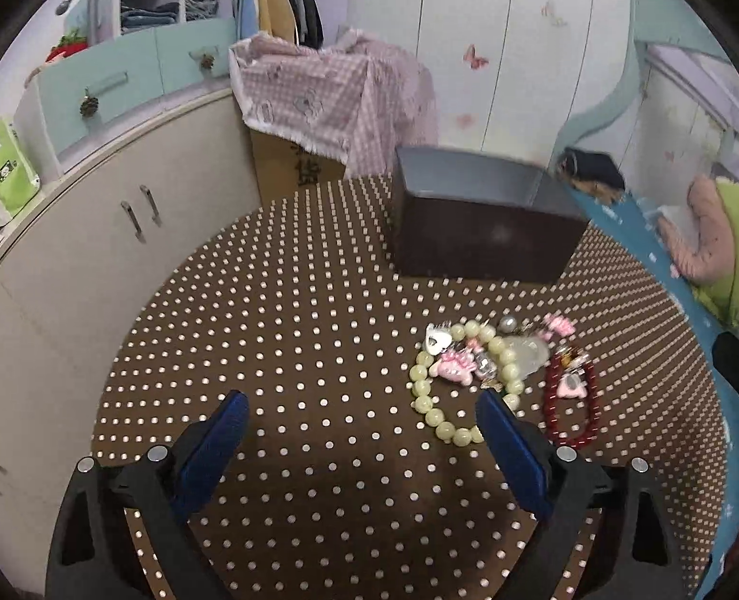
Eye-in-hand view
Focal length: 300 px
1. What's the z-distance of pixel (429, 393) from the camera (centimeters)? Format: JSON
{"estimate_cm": 15.0}
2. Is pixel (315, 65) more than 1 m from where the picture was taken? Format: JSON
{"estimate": false}
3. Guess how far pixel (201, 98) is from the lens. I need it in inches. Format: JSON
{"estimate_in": 24.2}
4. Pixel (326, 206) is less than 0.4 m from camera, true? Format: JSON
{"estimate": true}
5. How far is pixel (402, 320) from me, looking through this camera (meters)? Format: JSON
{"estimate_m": 0.187}
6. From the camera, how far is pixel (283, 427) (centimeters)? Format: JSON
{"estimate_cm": 14.0}
